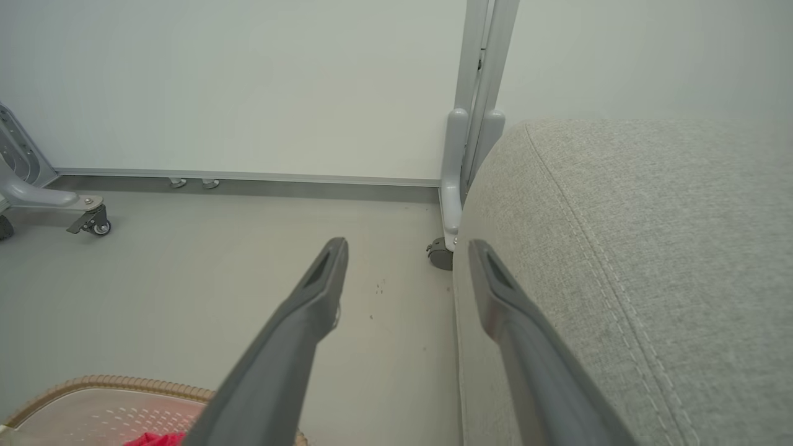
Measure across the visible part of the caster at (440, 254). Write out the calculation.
Real span ≈ 6.1 cm
Opposite edges: (433, 241), (448, 270)
Span in the image = sqrt((448 - 433)^2 + (270 - 241)^2) = 33 px
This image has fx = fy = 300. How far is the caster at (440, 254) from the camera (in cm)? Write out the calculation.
Distance = focal length * real span / span in the image = 300 * 6.1 / 33 = 55.5 cm
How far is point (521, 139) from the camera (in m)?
0.30
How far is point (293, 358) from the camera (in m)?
0.07
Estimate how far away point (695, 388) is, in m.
0.11
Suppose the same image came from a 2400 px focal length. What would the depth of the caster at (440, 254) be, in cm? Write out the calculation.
Distance = focal length * real span / span in the image = 2400 * 6.1 / 33 = 443.6 cm
